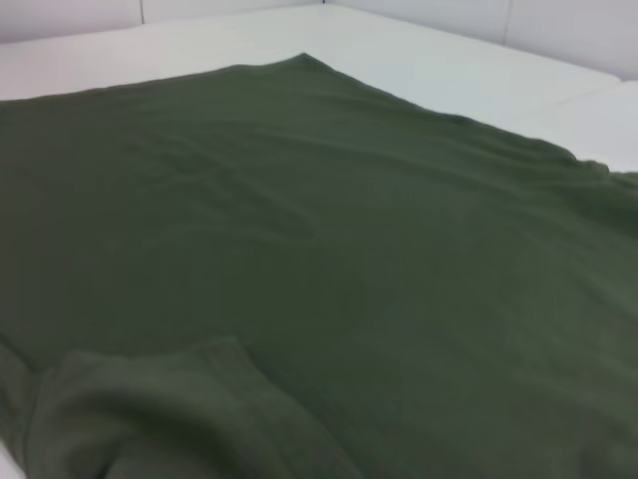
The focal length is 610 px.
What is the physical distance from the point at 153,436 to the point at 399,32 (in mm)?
833

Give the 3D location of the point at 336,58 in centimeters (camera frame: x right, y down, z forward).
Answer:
(3.1, -24.4, 80.5)

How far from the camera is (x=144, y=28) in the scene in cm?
88.7

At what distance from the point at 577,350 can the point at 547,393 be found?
1.61 inches

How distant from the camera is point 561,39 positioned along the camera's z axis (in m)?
0.85

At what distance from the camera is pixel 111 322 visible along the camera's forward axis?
1.059ft

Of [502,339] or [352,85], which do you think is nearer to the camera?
[502,339]

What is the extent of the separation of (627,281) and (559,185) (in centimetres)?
12.4

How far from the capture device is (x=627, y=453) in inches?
10.28

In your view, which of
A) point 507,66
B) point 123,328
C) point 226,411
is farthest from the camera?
point 507,66

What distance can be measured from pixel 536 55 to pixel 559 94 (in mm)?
192

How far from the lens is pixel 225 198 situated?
1.476 feet

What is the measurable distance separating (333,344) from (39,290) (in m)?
0.17

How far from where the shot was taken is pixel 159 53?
780 millimetres

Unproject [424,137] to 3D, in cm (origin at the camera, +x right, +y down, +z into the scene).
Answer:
(10.4, -9.9, 56.9)

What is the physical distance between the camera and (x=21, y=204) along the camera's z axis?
0.43 m

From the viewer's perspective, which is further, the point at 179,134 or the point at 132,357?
the point at 179,134

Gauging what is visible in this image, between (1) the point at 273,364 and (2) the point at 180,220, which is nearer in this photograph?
(1) the point at 273,364

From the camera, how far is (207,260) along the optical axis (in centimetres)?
37.7

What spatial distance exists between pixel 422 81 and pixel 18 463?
2.025ft

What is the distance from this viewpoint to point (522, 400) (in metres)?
0.28

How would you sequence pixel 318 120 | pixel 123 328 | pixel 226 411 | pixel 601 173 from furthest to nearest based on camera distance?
pixel 318 120 → pixel 601 173 → pixel 123 328 → pixel 226 411

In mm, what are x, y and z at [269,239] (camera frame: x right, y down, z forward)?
(-29, -3, 402)
